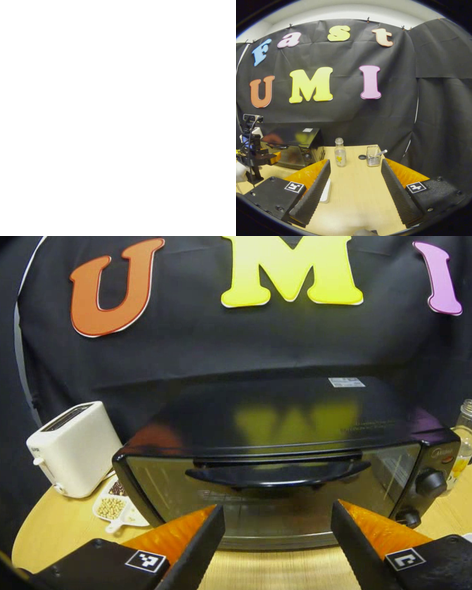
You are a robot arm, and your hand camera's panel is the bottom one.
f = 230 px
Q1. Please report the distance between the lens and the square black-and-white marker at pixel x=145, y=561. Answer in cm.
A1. 6.8 cm.

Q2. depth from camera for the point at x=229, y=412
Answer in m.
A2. 0.237 m.

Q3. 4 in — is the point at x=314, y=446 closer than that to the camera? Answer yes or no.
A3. No.

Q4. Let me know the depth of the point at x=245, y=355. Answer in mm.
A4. 485 mm.

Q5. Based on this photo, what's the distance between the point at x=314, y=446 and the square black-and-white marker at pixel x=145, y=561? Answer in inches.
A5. 5.4 in.

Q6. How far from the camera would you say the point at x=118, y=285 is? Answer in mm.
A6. 415 mm.

